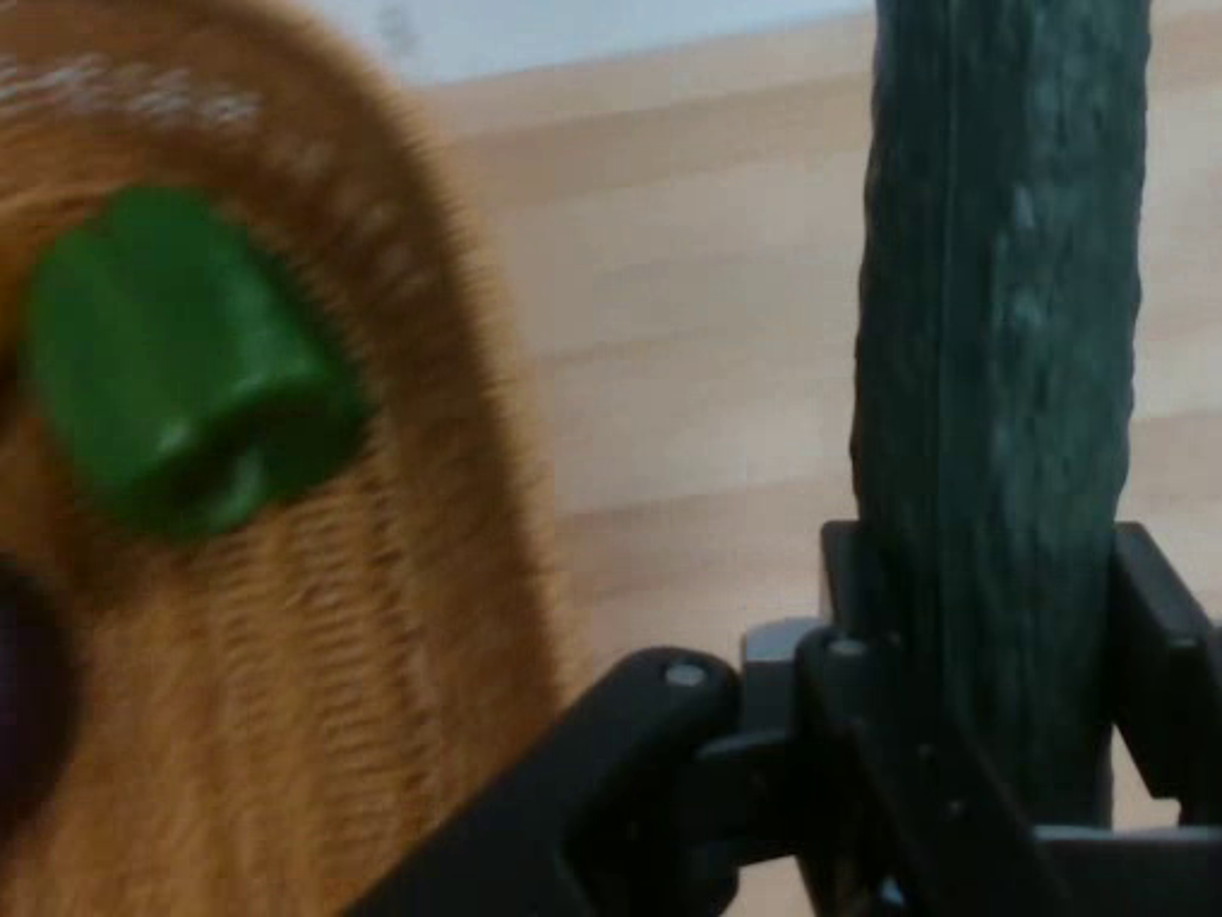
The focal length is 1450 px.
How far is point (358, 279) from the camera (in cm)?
39.8
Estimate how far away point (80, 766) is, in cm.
37.6
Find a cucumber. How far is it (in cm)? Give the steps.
Location: (999, 286)
Edges: (860, 282), (1138, 296)
Size in pixels = √((1138 − 860)² + (296 − 282)²) = 278 px
Actual size ≈ 3.1 cm
Distance = focal length × actual size ÷ size in pixels = 1450 × 3.1 ÷ 278 = 16.2 cm
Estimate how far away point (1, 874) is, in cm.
36.9
